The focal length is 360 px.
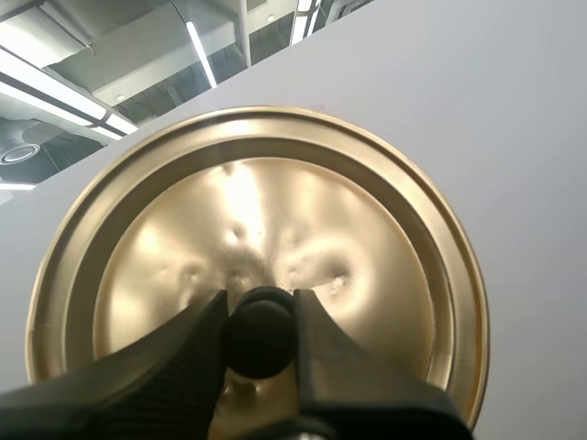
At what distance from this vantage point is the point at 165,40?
1.581 meters

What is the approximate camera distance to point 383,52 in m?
0.431

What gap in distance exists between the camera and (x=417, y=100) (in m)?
0.421

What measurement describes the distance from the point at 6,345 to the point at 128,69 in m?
1.609

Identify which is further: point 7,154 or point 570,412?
point 7,154

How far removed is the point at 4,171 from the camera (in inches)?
52.59

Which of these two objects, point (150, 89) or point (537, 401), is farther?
point (150, 89)

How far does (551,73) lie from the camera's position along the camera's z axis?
42.4 centimetres

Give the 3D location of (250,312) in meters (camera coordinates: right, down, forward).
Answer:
(-0.015, 0.031, 0.113)

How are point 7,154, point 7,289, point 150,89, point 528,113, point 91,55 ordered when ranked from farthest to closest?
1. point 150,89
2. point 91,55
3. point 7,154
4. point 528,113
5. point 7,289

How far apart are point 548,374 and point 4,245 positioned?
605 mm

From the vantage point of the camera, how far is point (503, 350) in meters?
0.390

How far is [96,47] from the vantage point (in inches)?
58.25

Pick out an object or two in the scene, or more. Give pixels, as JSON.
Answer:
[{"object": "lid", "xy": [258, 211]}]

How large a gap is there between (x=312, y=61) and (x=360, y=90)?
0.068 m

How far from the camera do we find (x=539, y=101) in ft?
1.371

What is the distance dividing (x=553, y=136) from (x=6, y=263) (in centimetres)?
61.7

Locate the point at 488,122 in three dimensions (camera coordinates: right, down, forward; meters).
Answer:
(0.222, -0.108, 0.415)
